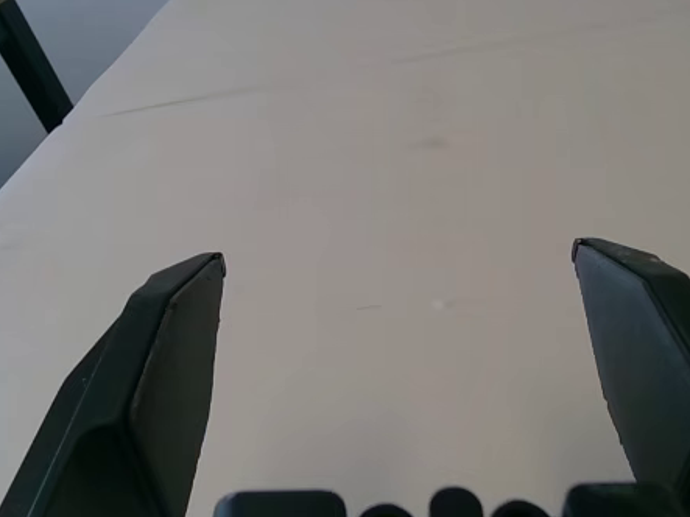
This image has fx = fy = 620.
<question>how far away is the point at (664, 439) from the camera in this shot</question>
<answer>8.5 centimetres</answer>
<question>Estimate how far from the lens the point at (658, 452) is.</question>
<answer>8.7 centimetres</answer>
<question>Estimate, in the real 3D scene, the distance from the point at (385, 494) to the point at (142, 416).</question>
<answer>10.1 centimetres</answer>
